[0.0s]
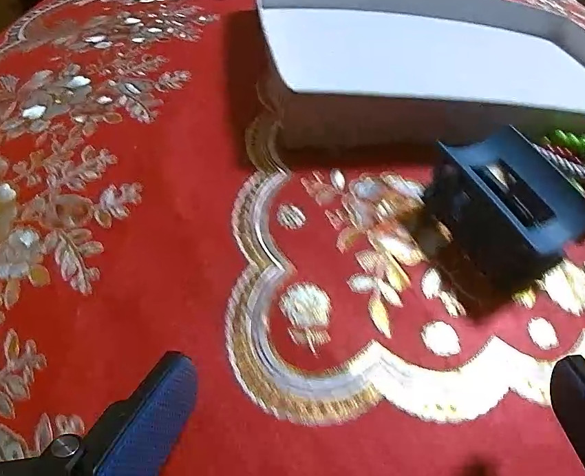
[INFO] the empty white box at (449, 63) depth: 28.2 centimetres
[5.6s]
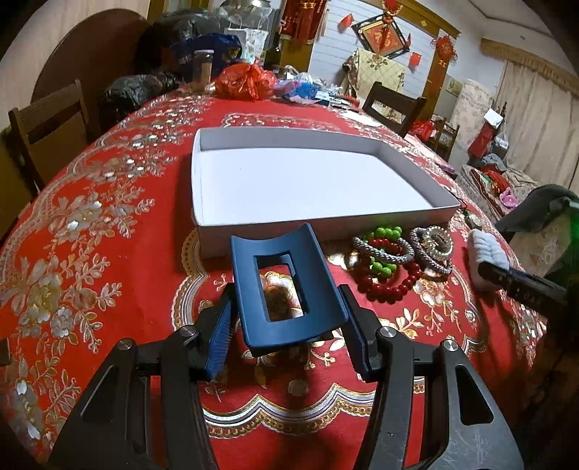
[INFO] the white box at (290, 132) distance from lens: 32.1 centimetres
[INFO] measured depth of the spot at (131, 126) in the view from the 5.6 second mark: 36.3 centimetres
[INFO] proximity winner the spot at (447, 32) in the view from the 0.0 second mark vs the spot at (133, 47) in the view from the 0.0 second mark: the spot at (133, 47) in the view from the 0.0 second mark
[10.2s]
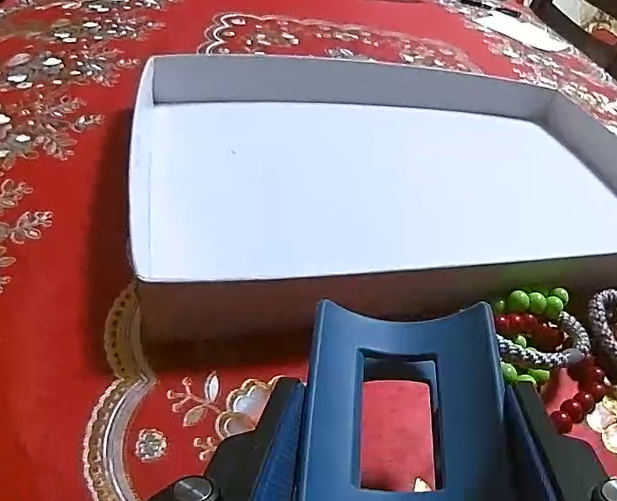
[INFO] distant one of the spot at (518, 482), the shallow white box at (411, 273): the shallow white box at (411, 273)
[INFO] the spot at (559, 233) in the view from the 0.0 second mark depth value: 14.4 centimetres
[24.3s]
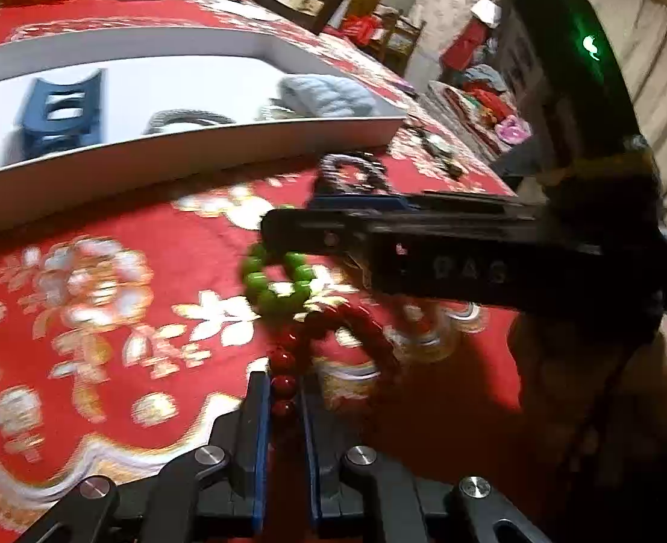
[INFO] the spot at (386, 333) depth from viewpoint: 17.4 centimetres
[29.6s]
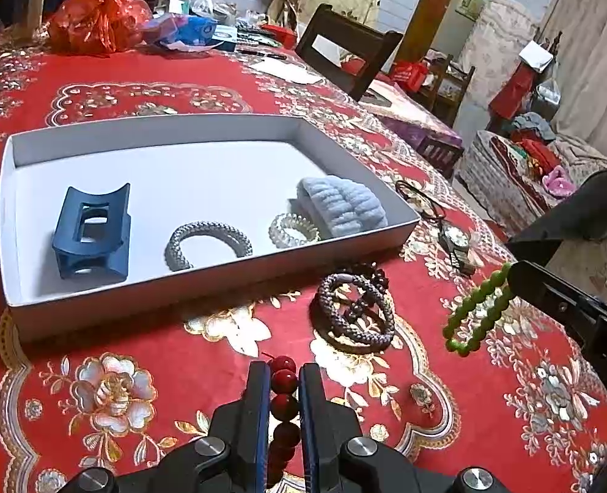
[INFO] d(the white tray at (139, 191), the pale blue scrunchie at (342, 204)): 17.1 centimetres
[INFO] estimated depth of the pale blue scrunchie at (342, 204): 31.0 centimetres
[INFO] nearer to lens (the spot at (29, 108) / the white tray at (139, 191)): the white tray at (139, 191)
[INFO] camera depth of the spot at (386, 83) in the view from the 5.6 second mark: 220.6 centimetres
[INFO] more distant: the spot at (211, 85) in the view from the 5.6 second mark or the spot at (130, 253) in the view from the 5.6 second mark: the spot at (211, 85) in the view from the 5.6 second mark
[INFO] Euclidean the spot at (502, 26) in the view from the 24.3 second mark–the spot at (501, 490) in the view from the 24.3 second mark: 20.1 centimetres
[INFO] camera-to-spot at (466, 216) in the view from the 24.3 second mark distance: 11.5 centimetres
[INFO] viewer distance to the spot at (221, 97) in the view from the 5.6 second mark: 61.4 centimetres
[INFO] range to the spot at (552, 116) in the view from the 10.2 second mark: 41.2 centimetres
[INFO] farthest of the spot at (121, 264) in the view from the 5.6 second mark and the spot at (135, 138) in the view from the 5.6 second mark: the spot at (135, 138) in the view from the 5.6 second mark
